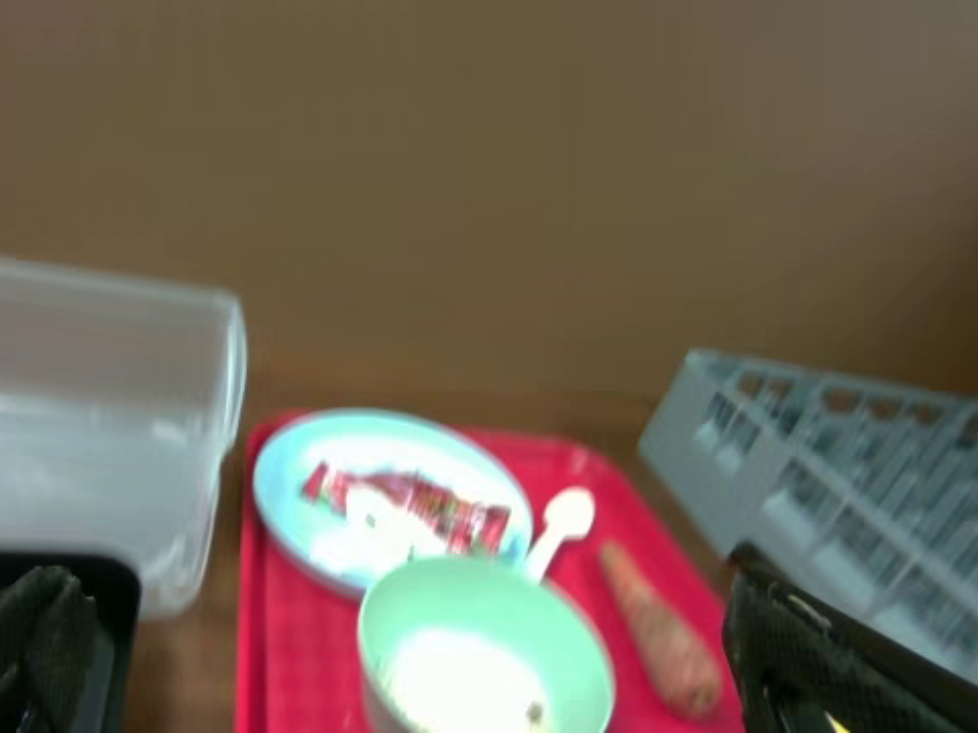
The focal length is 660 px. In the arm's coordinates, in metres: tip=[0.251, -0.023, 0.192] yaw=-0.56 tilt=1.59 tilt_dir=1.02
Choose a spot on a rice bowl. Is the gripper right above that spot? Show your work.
Rice bowl: pixel (479, 642)
Where the gripper would land: below the picture
Offset right in the picture ≈ 0.085 m
Offset up in the picture ≈ 0.182 m
Picture right, in the arm's axes = (cos(yaw), sin(yaw)) = (cos(-0.56), sin(-0.56)) = (0.847, -0.531)
Picture up, in the arm's axes = (-sin(yaw), cos(yaw)) = (0.531, 0.847)
Move = offset right * picture right + offset up * picture up = 0.085 * (0.847, -0.531) + 0.182 * (0.531, 0.847) = (0.169, 0.109) m
Goal = tip + move = (0.251, -0.023) + (0.169, 0.109) = (0.420, 0.086) m
Distance to move = sqrt(0.169^2 + 0.109^2) = 0.201 m
Lined up (within 0.02 m)? 0.201 >= 0.02, so no
